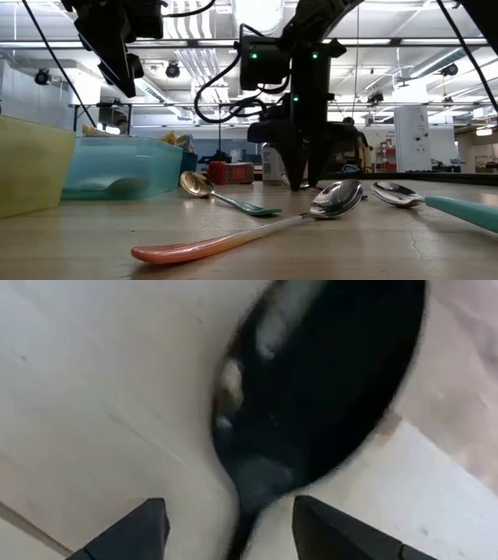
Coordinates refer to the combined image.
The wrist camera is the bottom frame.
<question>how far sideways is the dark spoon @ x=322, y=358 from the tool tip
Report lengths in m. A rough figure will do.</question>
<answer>0.02 m to the right</answer>
